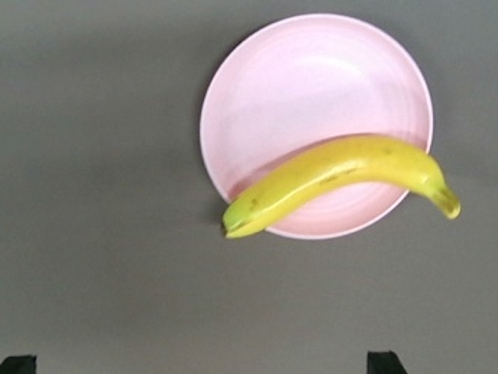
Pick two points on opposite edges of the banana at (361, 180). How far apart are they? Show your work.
Physical size ≈ 16.5 cm
Edge pixels: (242, 191), (442, 173)
Apparent size = √((442 − 242)² + (191 − 173)²) = 201 px
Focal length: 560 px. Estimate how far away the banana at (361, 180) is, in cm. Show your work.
Distance from the camera = focal length × physical size ÷ apparent size = 560 × 16.5 ÷ 201 = 46.0 cm
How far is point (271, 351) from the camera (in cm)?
57.1
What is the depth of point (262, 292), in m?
0.55
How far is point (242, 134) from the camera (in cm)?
49.6
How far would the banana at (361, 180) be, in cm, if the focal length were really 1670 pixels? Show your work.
Distance from the camera = focal length × physical size ÷ apparent size = 1670 × 16.5 ÷ 201 = 137.1 cm
